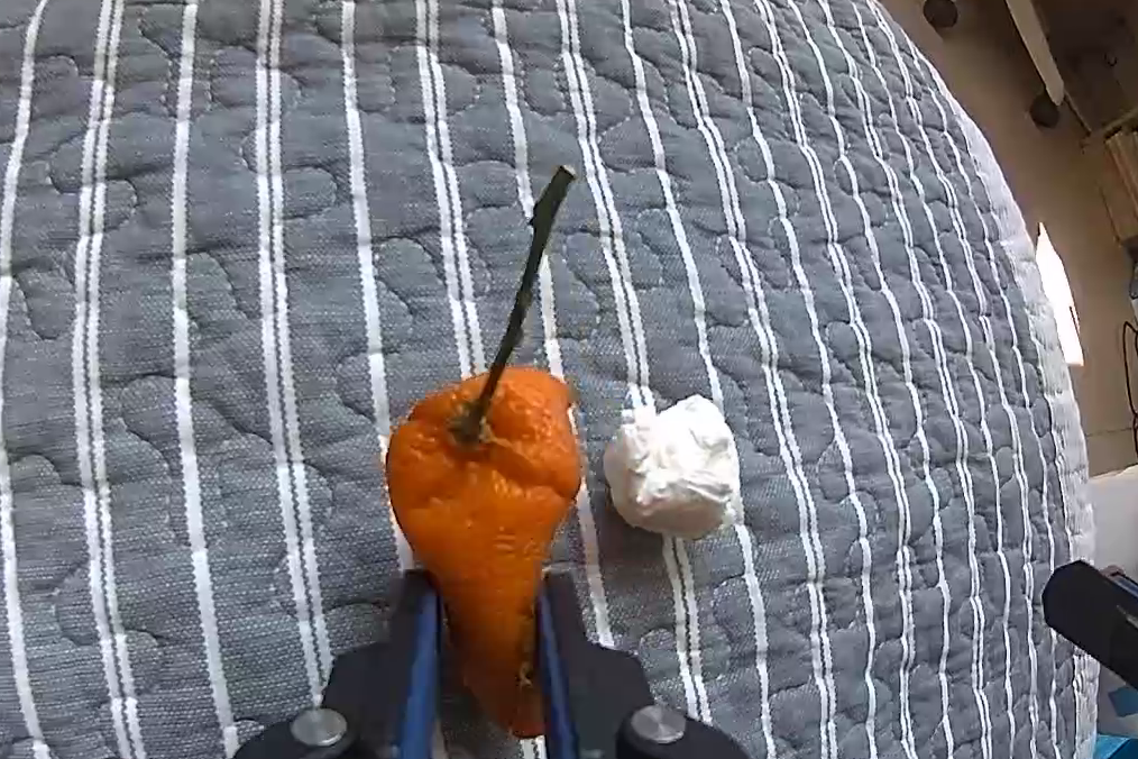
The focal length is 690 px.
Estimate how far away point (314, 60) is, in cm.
15.7
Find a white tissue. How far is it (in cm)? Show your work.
Pixel: (668, 463)
Endpoints: (659, 412), (687, 537)
Size in the image = sqrt((687 - 659)^2 + (537 - 412)^2) = 128 px
Actual size ≈ 2.9 cm
Depth = focal length * actual size / size in the image = 690 * 2.9 / 128 = 15.6 cm
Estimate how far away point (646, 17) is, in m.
0.19
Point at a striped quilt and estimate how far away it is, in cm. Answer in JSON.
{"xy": [25, 351], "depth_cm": 12.4}
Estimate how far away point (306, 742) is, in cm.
7.1
